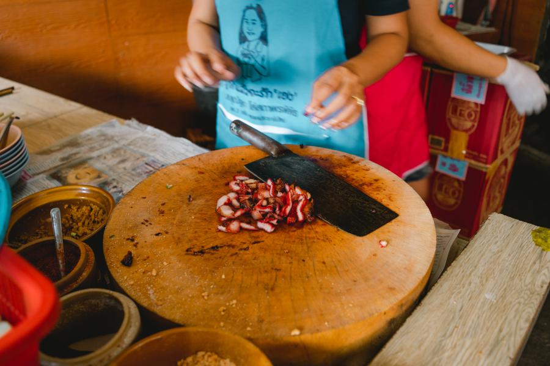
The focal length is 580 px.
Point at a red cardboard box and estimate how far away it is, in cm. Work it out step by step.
Pixel: (470, 122)
Opposite edges: (428, 102), (517, 141)
Span in pixels = sqrt((517 - 428)^2 + (141 - 102)^2) = 97 px
True span ≈ 24.9 cm
Distance = focal length * true span / span in pixels = 580 * 24.9 / 97 = 148.9 cm
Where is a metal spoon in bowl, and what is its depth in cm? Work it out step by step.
Pixel: (58, 238)
Opposite edges: (54, 207), (63, 276)
Span in pixels = sqrt((63 - 54)^2 + (276 - 207)^2) = 70 px
True span ≈ 8.0 cm
Distance = focal length * true span / span in pixels = 580 * 8.0 / 70 = 66.3 cm
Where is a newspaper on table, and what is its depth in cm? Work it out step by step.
Pixel: (104, 158)
Opposite edges: (14, 187), (205, 149)
Span in pixels = sqrt((205 - 14)^2 + (187 - 149)^2) = 195 px
True span ≈ 34.7 cm
Distance = focal length * true span / span in pixels = 580 * 34.7 / 195 = 103.2 cm
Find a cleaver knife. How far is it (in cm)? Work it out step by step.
Pixel: (317, 184)
Opposite edges: (229, 128), (379, 227)
Span in pixels = sqrt((379 - 229)^2 + (227 - 128)^2) = 180 px
True span ≈ 24.9 cm
Distance = focal length * true span / span in pixels = 580 * 24.9 / 180 = 80.2 cm
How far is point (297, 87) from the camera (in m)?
1.024
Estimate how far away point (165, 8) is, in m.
1.821
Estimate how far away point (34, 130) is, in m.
1.150
